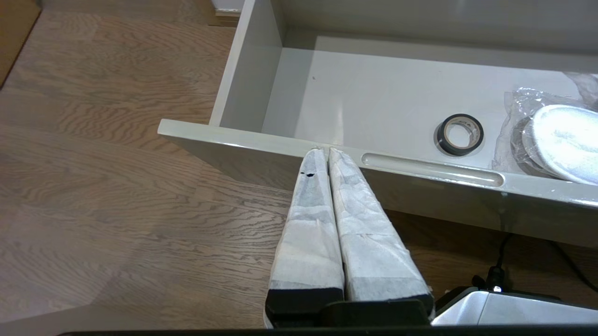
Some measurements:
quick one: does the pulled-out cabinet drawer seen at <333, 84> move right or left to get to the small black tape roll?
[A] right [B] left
A
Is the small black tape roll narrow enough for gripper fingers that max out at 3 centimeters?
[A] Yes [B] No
B
